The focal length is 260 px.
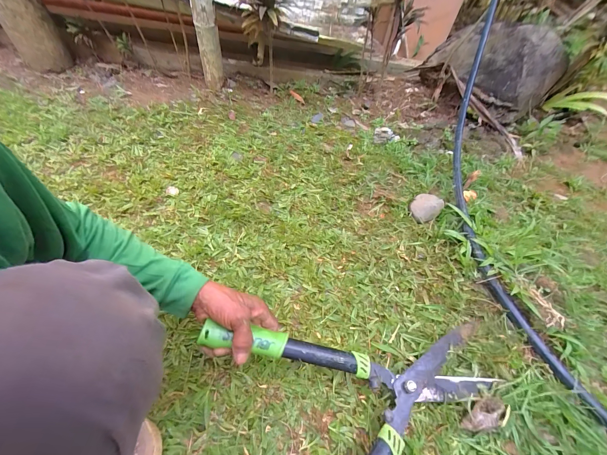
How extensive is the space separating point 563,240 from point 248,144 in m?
0.898

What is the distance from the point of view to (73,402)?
0.112 m

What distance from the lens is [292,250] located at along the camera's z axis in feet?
2.052

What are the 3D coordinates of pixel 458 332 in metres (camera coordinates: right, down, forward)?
(0.289, 0.196, 0.492)

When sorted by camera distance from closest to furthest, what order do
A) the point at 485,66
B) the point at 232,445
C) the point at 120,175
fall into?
the point at 232,445
the point at 120,175
the point at 485,66

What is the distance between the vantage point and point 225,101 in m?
1.020

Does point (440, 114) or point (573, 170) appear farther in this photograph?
point (440, 114)

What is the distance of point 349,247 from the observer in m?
0.641

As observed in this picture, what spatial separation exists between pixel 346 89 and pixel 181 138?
72.6 centimetres

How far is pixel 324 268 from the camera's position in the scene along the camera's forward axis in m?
0.603

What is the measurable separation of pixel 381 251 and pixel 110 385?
583mm

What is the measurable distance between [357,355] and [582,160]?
3.670 feet

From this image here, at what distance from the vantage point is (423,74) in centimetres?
116.1

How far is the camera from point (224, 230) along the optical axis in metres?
0.648

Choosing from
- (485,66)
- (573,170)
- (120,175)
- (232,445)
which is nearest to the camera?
(232,445)

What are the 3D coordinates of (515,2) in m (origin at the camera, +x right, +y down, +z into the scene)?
(1.555, -1.646, 1.937)

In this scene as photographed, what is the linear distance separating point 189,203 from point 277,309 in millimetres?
372

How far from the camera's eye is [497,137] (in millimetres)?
956

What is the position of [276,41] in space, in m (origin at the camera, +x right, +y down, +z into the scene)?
(-0.136, -0.952, 1.352)

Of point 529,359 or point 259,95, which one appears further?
point 259,95

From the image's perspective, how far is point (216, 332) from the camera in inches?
14.89

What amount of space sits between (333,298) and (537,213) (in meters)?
0.620

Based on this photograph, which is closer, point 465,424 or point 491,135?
point 465,424
